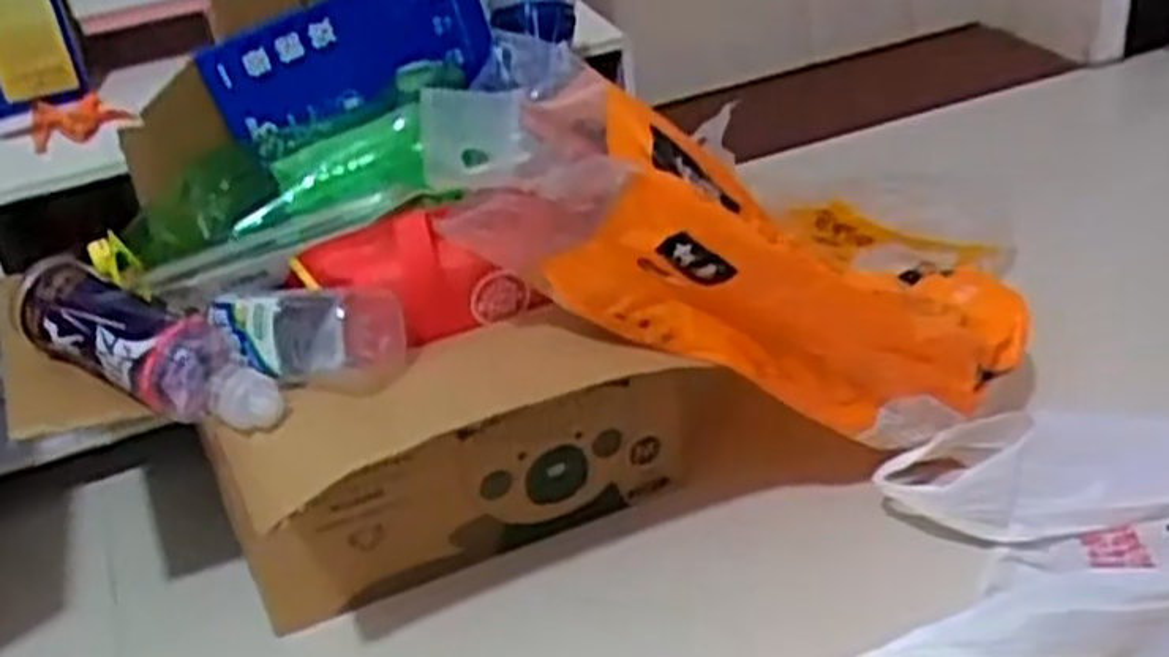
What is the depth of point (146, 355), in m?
0.842
